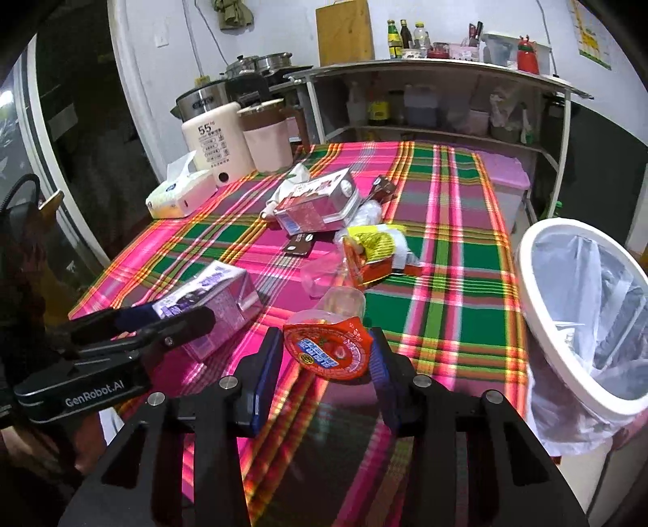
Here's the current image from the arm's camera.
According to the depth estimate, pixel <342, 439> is 11.7 cm from the camera.
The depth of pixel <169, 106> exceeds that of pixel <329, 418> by 80.0 cm.
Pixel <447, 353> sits 14.1 cm from the camera.
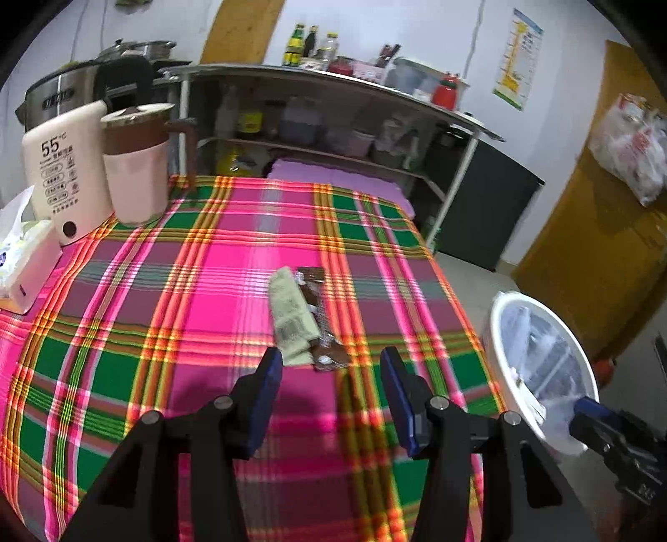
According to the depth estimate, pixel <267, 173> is 106.3 cm from the camera.
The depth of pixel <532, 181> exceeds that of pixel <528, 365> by 66.4 cm.
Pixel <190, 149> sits 22.4 cm from the camera.
